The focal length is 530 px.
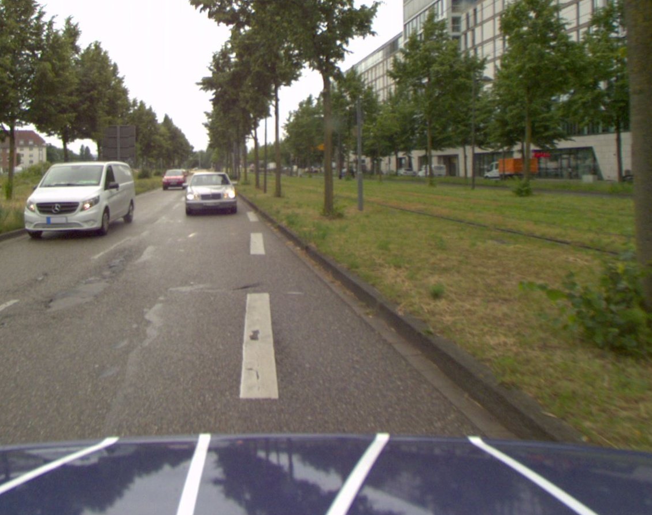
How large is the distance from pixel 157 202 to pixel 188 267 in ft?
55.9

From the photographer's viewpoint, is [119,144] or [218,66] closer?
[218,66]

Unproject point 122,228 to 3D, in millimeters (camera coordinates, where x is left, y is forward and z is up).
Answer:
(5804, 14221, 758)

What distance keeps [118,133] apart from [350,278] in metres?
32.5

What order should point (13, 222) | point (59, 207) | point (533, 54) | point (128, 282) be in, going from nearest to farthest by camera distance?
point (128, 282)
point (59, 207)
point (13, 222)
point (533, 54)

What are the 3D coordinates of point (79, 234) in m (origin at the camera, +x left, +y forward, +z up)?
(5.63, 11.18, 0.44)

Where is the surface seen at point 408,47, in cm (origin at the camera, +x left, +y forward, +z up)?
(-501, 3364, 1327)

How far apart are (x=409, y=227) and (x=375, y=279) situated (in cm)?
743

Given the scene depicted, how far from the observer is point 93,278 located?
7775mm

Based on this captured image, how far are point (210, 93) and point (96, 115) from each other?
24.9 ft

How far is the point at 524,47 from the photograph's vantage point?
23.3m

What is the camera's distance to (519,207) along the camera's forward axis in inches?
866

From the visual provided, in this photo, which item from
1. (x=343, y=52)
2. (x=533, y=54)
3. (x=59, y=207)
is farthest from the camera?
(x=533, y=54)

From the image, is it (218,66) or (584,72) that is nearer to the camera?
(584,72)

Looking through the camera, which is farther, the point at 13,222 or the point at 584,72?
the point at 584,72

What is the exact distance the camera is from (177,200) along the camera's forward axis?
85.8 feet

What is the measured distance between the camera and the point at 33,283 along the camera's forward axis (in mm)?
7426

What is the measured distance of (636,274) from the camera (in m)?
4.51

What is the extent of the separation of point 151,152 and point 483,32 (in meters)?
50.3

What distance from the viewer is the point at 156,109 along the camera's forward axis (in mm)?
66624

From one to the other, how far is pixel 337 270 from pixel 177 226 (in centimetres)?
791

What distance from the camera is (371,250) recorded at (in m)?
10.2

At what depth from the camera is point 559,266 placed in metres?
9.70
